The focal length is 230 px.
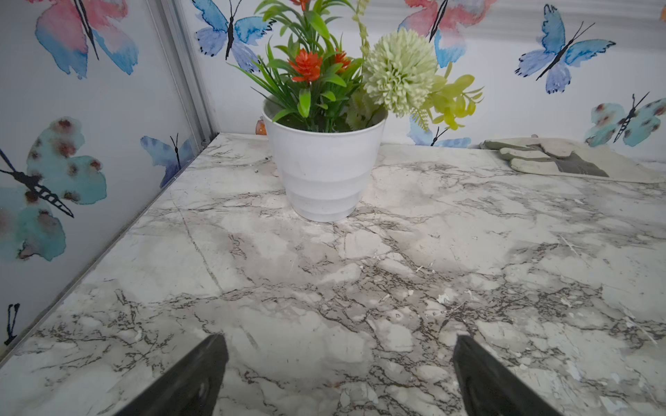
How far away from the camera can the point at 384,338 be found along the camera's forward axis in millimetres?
192

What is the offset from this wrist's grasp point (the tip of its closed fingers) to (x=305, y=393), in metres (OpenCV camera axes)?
(-0.022, 0.069, 0.069)

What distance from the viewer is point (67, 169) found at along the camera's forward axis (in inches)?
10.25

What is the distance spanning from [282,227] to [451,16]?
15.66 inches

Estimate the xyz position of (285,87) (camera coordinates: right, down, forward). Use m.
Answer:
(-0.045, -0.103, 0.206)

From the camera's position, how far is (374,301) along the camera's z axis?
0.215 metres

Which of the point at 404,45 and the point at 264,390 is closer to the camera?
the point at 264,390

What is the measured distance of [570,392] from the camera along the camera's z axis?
0.172 metres

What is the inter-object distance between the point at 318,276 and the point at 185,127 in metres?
0.398

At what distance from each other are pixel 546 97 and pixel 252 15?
1.733 ft

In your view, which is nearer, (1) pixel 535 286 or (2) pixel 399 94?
(2) pixel 399 94

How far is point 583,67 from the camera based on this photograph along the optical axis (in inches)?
15.54

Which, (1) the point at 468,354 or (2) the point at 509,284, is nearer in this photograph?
(1) the point at 468,354

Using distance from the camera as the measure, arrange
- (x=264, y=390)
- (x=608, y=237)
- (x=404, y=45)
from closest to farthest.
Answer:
(x=264, y=390)
(x=404, y=45)
(x=608, y=237)

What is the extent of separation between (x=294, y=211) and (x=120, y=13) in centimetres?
33.7

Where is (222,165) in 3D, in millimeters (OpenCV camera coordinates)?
(-179, -69, 366)

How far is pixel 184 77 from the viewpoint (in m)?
0.406

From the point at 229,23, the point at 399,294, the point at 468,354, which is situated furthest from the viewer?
the point at 229,23

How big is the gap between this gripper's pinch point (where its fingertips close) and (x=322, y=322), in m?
0.112

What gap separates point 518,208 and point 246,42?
48.1 cm

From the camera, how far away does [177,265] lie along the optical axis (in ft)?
0.761

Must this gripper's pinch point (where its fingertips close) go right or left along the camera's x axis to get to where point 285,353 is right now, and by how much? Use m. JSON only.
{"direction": "left", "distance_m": 0.039}

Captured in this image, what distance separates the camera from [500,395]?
0.215 ft

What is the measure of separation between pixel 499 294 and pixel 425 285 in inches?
2.82

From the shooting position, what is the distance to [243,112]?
0.458m

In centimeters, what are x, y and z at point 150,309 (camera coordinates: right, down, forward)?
(-16.0, 7.8, 20.0)

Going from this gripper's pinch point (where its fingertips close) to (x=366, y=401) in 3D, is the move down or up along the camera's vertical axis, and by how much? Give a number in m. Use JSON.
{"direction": "down", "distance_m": 0.073}
